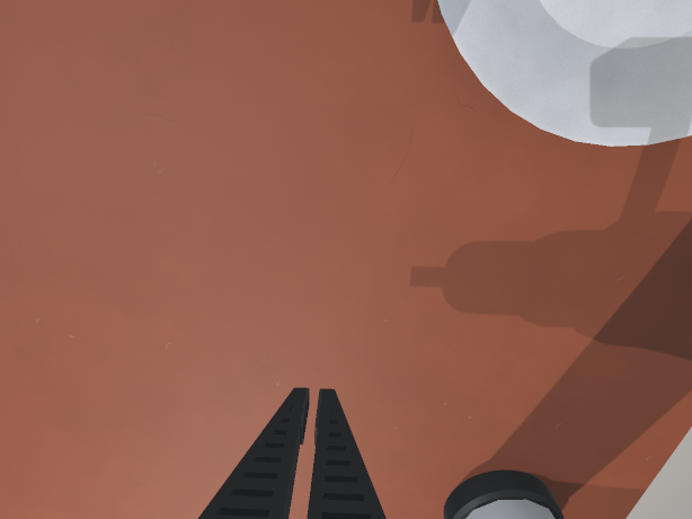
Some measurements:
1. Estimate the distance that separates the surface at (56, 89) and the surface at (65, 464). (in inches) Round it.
11 inches
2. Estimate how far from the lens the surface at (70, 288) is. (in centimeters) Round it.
25 centimeters
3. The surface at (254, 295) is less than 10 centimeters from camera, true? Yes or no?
no
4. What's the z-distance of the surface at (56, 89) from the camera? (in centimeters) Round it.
21 centimeters
